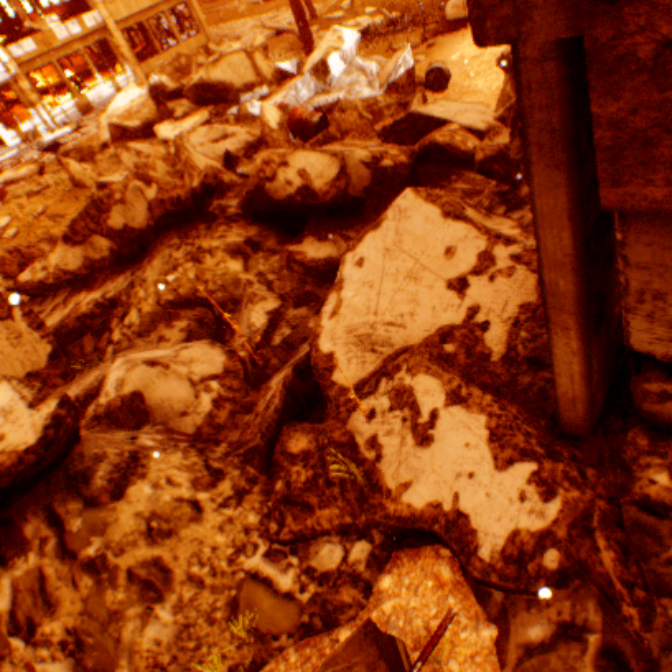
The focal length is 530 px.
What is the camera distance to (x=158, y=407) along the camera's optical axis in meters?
4.43

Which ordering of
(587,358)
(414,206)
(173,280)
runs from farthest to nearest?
(173,280)
(414,206)
(587,358)

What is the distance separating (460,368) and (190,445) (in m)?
2.00

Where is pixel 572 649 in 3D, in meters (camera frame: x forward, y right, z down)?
(2.24, 1.05, 1.39)

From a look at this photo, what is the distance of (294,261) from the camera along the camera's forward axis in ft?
18.2

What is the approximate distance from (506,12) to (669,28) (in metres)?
0.61

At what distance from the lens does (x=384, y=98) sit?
414 inches

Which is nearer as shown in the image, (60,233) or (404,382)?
(404,382)

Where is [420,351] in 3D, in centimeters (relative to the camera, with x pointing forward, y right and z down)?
(355, 60, 10)

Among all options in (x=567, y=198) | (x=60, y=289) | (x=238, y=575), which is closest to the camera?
(x=567, y=198)

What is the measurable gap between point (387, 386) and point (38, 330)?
3.24m

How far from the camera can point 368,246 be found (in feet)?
14.4

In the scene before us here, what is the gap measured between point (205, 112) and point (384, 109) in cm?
372

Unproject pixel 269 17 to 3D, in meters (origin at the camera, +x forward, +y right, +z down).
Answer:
(31.16, -3.68, -18.57)

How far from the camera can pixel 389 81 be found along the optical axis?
10498mm

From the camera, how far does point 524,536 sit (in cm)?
257

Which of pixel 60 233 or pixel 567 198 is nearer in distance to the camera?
pixel 567 198

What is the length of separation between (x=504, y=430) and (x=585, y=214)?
1423mm

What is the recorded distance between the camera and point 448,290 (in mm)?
3773

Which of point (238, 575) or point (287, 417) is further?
point (287, 417)

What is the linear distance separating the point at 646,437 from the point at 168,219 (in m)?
5.10

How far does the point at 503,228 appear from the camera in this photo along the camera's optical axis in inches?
159

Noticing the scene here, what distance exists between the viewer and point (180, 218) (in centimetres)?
598
